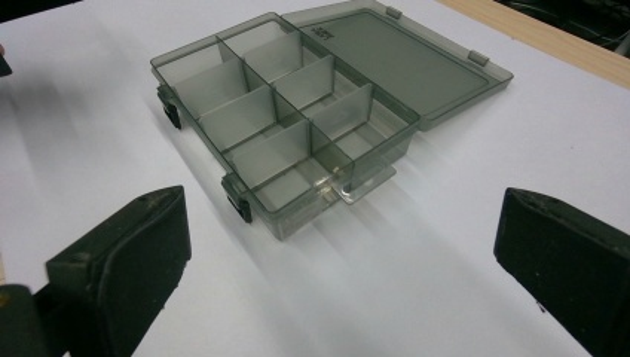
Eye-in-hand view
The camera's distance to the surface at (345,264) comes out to 21cm.
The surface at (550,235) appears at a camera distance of 7cm.
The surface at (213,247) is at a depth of 22cm.
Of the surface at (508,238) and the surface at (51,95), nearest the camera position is the surface at (508,238).
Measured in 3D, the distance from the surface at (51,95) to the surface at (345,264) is 33cm.
